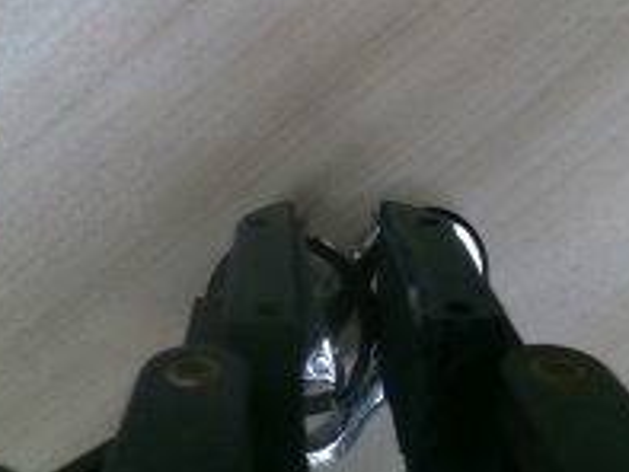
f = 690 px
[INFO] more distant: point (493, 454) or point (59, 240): point (59, 240)
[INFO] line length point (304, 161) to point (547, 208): 43 mm
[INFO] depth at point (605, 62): 115 mm
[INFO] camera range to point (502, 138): 116 mm
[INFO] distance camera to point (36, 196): 108 mm
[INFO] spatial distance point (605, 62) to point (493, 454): 71 mm
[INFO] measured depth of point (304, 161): 113 mm
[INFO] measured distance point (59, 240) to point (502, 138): 75 mm
